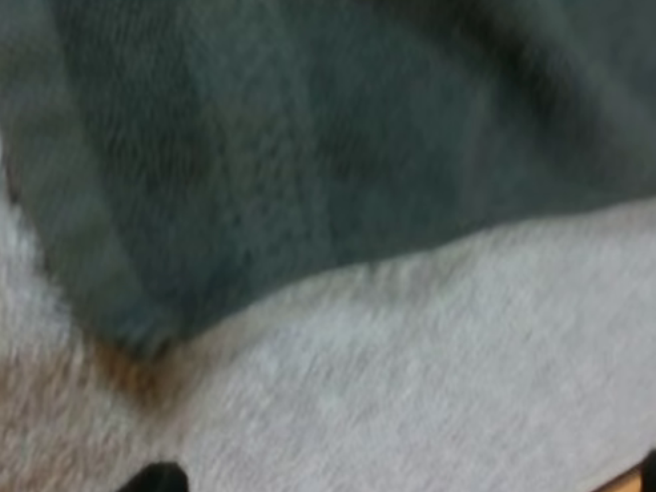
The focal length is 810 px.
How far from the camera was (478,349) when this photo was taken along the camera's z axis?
0.850 feet

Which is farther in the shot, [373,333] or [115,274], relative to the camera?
[373,333]

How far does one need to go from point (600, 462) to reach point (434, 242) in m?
0.116

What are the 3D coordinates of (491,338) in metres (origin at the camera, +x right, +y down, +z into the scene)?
(0.053, 0.030, 0.262)

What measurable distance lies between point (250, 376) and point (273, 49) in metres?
0.086

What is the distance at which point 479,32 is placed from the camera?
239mm

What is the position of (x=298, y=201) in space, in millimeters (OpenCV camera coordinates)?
(-8, -12, 219)

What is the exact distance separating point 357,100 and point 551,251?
0.094 m

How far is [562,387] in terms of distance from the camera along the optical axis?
281 mm

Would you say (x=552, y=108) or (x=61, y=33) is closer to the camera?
(x=61, y=33)

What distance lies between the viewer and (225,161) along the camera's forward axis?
8.14 inches

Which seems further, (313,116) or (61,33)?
(313,116)

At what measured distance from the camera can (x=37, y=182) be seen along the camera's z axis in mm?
185

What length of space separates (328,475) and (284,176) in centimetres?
8.6

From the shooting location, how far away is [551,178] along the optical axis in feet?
0.881

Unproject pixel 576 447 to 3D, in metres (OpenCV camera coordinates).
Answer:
(0.089, 0.072, 0.286)

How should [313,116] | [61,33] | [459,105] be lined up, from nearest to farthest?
[61,33] → [313,116] → [459,105]

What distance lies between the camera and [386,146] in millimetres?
231

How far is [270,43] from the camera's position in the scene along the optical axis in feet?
0.692

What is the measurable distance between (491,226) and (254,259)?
0.085 meters

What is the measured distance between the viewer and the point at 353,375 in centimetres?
23.4

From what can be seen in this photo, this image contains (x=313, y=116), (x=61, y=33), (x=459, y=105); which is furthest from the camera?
(x=459, y=105)

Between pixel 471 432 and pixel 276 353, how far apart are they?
0.079 m
